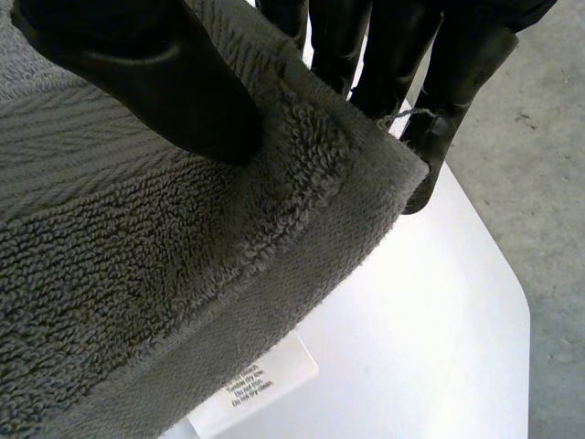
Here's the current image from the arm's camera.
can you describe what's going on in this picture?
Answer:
a black robotic hand is at the edge of a dark grey terry towel, with its fingers around the corner. a white tag with printed care instructions pokes out from under the towel. below is a smooth white surface with rounded corners, and a grey concrete-looking floor shows off to the right.
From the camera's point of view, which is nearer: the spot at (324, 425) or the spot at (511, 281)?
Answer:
spot at (324, 425)
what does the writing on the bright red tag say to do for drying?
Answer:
the tag is white, and it says tumble dry low.
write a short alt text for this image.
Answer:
black robotic fingers at the corner of a grey towel over a white tabletop.
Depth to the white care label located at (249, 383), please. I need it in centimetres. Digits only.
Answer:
16
